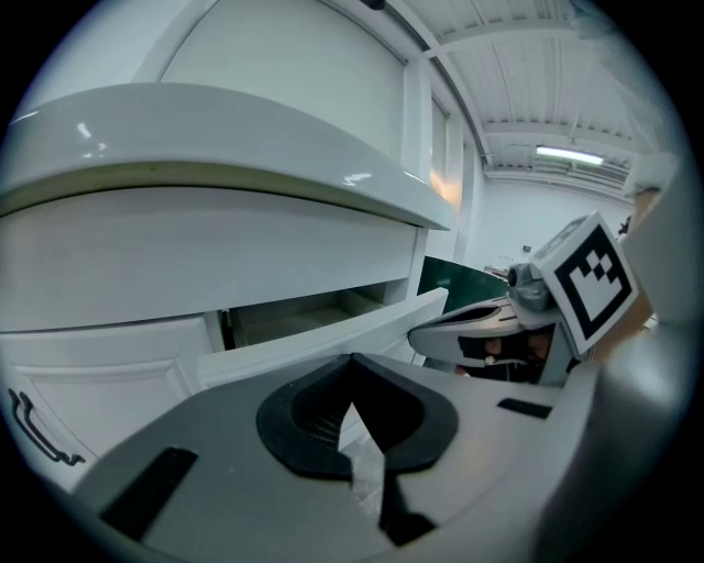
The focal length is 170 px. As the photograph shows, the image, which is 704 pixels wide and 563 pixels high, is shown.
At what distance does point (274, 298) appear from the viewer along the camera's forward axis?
0.136 metres

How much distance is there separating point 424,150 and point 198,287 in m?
1.451

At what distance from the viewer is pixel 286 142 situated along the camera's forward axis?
0.248 feet

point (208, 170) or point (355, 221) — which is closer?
point (208, 170)

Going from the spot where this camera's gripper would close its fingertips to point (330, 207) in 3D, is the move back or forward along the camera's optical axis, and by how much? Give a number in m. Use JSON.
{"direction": "forward", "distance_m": 0.038}

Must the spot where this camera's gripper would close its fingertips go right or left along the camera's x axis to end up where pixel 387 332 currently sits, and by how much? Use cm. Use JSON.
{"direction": "right", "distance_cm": 2.5}

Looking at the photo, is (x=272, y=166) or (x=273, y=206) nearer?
(x=272, y=166)

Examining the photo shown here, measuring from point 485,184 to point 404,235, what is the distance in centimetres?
393.0

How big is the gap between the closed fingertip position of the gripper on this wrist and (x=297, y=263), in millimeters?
92

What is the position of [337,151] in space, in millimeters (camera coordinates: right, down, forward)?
(-8, -87, 97)

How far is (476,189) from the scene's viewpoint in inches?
82.35

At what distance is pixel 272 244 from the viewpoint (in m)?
0.123

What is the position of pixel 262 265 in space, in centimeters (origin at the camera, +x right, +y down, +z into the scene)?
(-6.9, -1.0, 12.2)

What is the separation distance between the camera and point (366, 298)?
1.109 ft

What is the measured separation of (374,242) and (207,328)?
0.193 m

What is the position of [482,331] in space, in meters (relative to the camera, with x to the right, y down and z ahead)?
(0.101, 0.040, 0.103)

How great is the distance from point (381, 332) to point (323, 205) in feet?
0.404

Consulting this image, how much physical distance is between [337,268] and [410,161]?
4.206 ft

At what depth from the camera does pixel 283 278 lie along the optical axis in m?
0.137

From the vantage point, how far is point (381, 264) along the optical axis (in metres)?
0.223

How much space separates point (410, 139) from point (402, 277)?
131.1cm

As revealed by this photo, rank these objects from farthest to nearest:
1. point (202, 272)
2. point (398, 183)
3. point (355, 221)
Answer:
point (355, 221), point (398, 183), point (202, 272)

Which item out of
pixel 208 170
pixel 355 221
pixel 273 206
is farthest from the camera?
pixel 355 221

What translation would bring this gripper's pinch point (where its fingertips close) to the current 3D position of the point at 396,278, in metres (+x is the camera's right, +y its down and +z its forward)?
(0.068, -0.053, 0.149)

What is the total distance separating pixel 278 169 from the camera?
79 millimetres

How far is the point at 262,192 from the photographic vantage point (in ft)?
0.351
